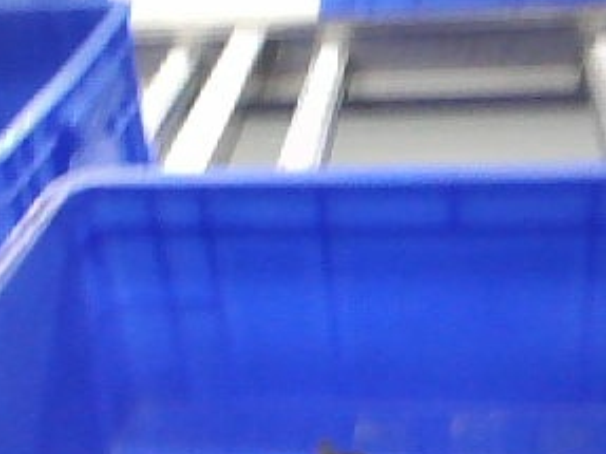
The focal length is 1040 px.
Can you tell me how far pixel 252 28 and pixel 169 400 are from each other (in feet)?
2.268

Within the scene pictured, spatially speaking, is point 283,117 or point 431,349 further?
point 283,117

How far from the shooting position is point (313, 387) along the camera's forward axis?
0.614 m

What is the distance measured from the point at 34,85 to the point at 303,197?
43.6cm

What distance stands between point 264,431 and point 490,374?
136 mm

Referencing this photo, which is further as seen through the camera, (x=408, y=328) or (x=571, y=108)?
(x=571, y=108)

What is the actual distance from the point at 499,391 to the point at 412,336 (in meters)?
0.062

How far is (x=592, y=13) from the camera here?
3.849 feet

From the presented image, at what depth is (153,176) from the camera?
0.563 m

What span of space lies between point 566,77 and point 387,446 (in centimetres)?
70.8

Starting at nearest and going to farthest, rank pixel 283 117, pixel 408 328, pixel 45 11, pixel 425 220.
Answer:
pixel 425 220, pixel 408 328, pixel 45 11, pixel 283 117

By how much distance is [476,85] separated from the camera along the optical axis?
3.906ft

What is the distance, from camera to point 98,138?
75.9 centimetres

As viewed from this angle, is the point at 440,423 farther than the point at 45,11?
No

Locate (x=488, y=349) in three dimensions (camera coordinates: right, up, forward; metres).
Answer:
(0.104, -0.069, 0.581)

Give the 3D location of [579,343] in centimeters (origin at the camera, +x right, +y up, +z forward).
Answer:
(15.2, -6.4, 57.1)

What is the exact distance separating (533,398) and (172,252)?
22.2 cm

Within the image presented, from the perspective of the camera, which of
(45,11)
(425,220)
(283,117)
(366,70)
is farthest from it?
(366,70)

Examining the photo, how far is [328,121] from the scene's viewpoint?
1.049 m

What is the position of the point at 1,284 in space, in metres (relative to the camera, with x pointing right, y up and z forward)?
(-0.140, -0.026, 0.480)

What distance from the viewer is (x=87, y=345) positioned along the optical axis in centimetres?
57.4

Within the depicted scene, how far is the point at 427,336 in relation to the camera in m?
0.583

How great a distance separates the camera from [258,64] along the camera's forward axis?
1.191 m
